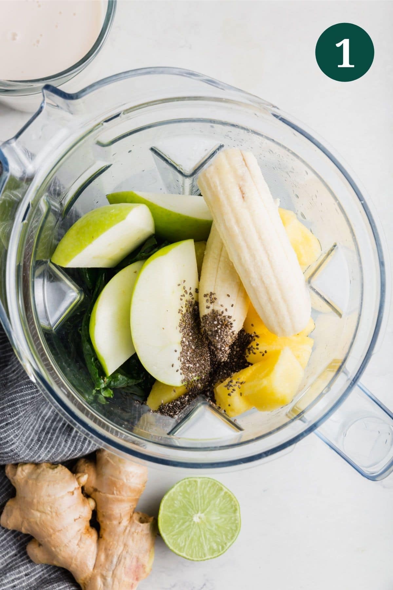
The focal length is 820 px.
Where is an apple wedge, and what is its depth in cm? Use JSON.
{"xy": [169, 316], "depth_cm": 41.4}
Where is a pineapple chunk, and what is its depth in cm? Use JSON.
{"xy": [261, 385], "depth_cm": 41.7}
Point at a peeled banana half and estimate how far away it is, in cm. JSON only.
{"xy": [252, 242], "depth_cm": 40.3}
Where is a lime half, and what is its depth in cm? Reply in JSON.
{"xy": [199, 519], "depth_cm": 51.2}
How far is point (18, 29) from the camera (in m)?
0.503
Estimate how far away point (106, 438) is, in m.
0.422
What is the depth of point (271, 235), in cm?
40.5
